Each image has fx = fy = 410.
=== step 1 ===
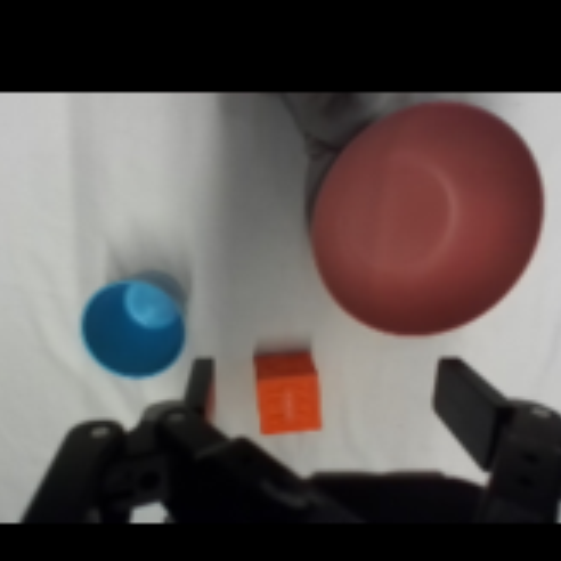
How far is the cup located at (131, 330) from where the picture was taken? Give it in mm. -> 372 millimeters
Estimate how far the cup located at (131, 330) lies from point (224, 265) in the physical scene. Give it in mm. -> 105 millimeters
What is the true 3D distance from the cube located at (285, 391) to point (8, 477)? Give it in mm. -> 319 millimeters
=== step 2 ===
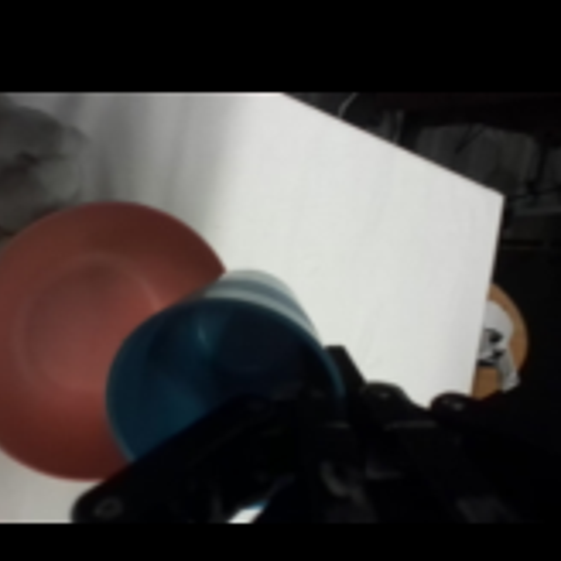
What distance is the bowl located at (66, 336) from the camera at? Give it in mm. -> 280 millimeters
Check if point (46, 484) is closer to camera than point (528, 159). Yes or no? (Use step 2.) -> yes
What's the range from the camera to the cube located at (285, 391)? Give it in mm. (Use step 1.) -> 357 millimeters
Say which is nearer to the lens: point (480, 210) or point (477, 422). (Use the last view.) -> point (477, 422)
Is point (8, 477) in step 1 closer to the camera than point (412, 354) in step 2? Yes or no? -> yes
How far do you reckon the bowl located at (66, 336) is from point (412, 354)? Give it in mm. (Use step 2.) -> 428 millimeters
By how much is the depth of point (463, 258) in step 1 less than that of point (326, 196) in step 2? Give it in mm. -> 62 millimeters
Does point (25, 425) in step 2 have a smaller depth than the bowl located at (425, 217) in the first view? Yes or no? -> yes
